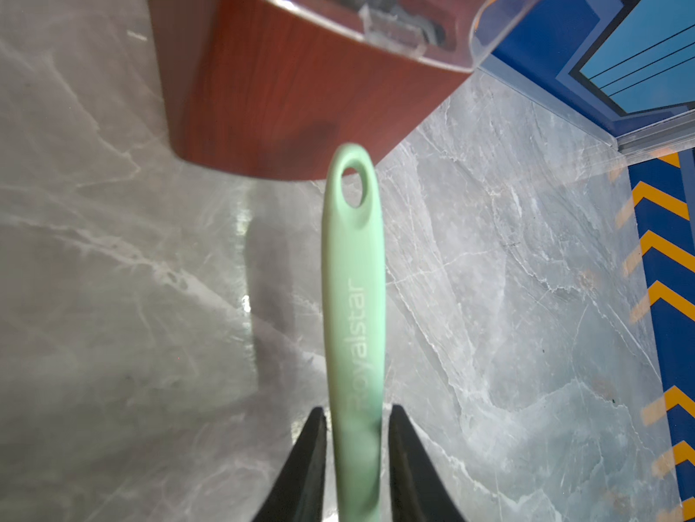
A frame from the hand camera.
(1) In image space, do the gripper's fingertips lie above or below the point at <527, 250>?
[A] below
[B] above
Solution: [A] below
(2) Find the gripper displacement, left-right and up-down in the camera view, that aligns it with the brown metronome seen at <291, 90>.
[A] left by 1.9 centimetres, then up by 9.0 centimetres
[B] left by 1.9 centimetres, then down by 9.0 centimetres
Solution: [A] left by 1.9 centimetres, then up by 9.0 centimetres
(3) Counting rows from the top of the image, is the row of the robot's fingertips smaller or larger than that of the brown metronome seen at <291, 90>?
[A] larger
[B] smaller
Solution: [A] larger
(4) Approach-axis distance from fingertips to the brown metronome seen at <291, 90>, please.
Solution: 2.8 centimetres.
